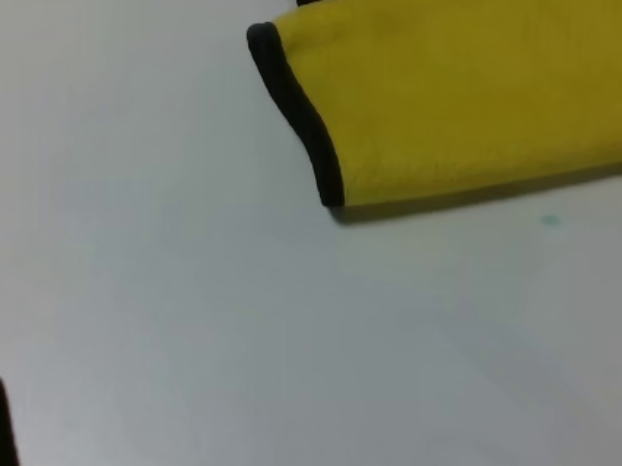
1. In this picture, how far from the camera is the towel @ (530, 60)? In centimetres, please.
38.4 cm
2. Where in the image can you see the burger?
I can't see the burger here.
